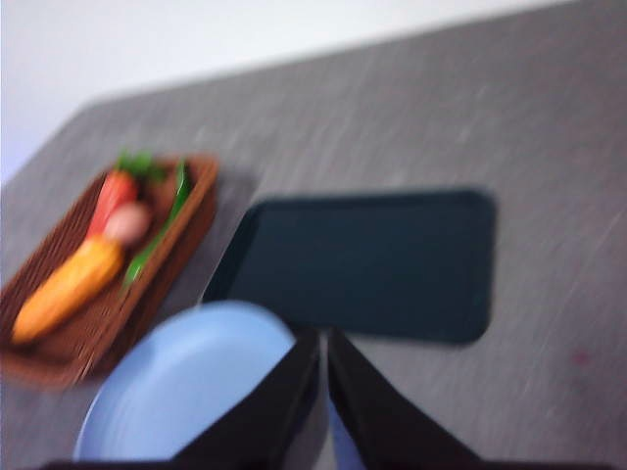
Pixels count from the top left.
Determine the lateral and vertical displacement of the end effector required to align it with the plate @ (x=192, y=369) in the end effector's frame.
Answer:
Just 4.6 inches left and 7.3 inches down.
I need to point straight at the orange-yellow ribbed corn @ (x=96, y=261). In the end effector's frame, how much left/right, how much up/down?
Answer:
You'd move 9.4 inches left and 5.0 inches down.
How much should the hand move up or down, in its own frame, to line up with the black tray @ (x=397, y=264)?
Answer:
Shift 3.7 inches down.
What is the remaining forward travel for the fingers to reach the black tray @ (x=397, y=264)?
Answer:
Around 9.7 inches to go.
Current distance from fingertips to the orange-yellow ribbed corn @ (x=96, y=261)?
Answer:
That's about 16.7 inches.
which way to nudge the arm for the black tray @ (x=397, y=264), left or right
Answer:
I'd say right.
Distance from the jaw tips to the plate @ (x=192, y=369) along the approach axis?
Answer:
8.7 inches.
